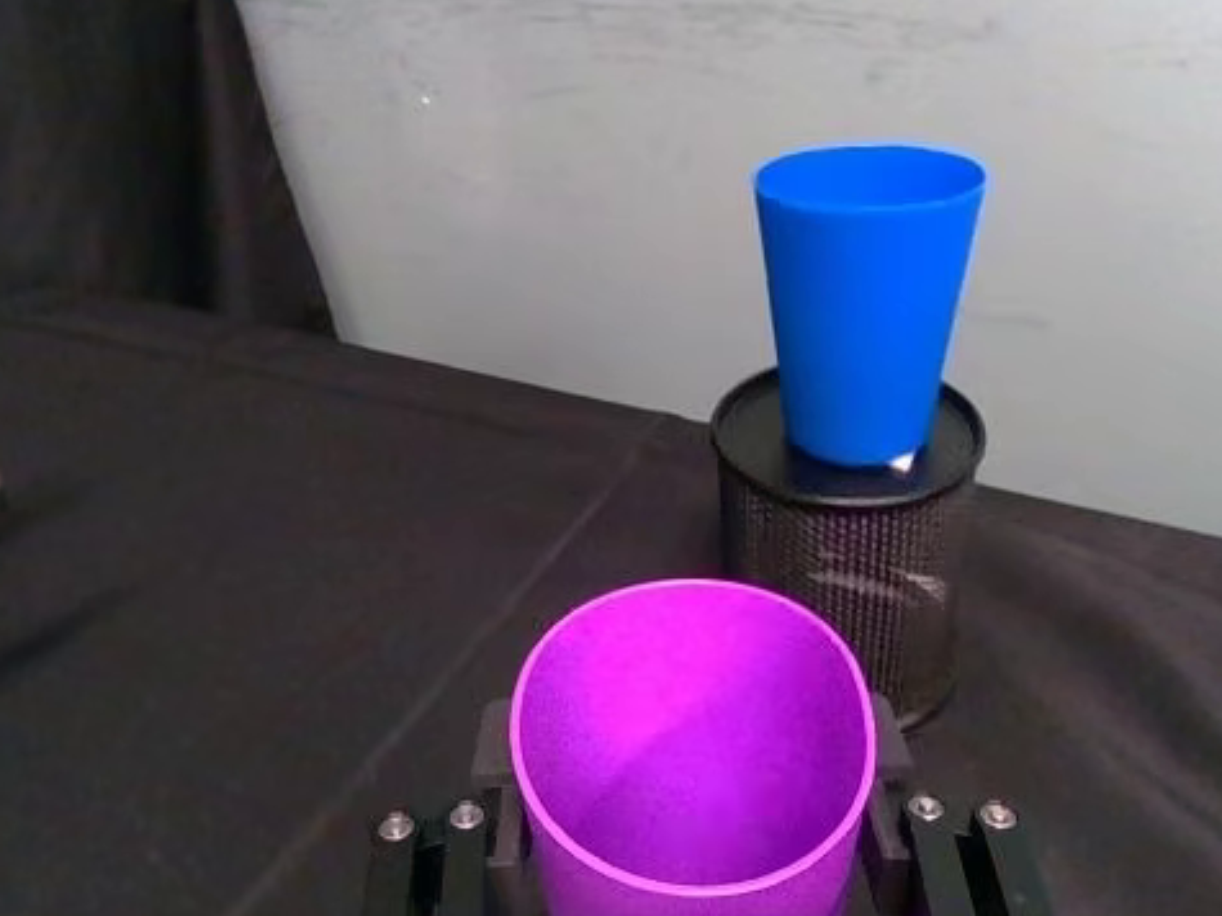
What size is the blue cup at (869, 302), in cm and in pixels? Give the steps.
Actual size ≈ 10.0 cm
Edge pixels: (869, 145), (869, 464)
Size in the image = 464 − 145 = 319 px
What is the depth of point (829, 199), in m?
0.318
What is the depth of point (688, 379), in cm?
87.0
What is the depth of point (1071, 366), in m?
0.686
